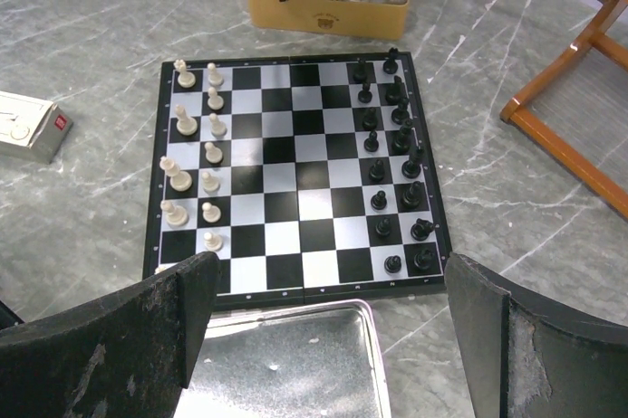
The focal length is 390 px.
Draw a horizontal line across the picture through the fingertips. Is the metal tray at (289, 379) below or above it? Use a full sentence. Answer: The metal tray at (289, 379) appears below the fingertips in the picture.
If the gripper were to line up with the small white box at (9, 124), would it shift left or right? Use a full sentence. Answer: In the photo, the small white box is found to the left of the gripper.
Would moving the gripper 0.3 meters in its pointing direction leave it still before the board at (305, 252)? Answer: Nope
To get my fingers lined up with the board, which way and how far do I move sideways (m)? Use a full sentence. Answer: To line the gripper up with the board, it needs to move 0.032 meters left.
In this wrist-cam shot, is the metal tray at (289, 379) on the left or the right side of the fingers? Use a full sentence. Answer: Relative to the end effector, the metal tray falls on the left.
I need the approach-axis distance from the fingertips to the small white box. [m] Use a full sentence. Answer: Depth-wise, along the approach, the small white box lies in front of the fingers by 0.227 meters.
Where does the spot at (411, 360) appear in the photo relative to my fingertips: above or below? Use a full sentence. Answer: The spot at (411, 360) appears below the fingertips in the photo.
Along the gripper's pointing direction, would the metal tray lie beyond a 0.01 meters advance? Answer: Yep
